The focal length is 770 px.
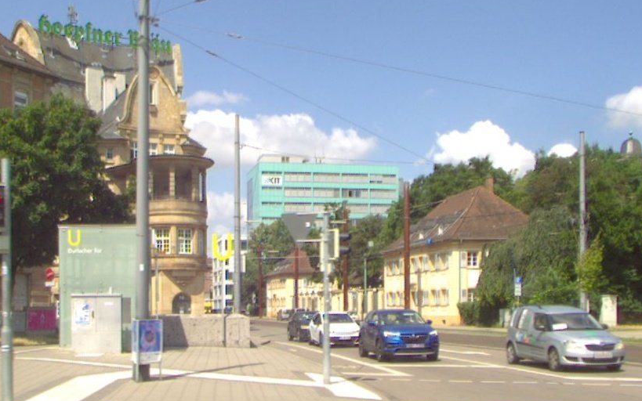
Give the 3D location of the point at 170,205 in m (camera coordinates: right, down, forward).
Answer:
(-10.95, 0.34, 55.40)

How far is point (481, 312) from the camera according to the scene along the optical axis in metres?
63.9

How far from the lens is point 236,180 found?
47528 millimetres

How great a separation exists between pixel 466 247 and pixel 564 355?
51.8 meters

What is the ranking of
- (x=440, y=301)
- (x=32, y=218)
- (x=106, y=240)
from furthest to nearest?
(x=440, y=301), (x=32, y=218), (x=106, y=240)

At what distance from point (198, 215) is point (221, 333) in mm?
26892

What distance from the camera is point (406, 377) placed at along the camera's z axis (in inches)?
719

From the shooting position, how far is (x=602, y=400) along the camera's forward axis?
1353cm

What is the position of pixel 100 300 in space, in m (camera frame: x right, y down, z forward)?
(-7.07, 3.03, 23.98)

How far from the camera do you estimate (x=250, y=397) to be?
43.9 ft

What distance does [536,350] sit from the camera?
2042cm

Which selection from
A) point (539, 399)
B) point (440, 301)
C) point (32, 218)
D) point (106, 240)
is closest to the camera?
point (539, 399)

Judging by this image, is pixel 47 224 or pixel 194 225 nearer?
pixel 47 224

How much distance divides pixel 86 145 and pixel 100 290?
41.1 feet

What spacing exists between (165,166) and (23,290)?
16.9m

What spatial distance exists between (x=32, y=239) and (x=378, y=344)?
19.4 m

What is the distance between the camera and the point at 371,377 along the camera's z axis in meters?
18.5

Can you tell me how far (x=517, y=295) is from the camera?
59004 millimetres

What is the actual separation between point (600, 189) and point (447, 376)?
135 ft

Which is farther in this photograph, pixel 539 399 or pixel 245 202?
pixel 245 202

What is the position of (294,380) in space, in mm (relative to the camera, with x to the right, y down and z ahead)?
(-585, 3820, 16756)

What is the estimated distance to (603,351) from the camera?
18755 mm

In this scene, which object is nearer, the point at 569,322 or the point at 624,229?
the point at 569,322
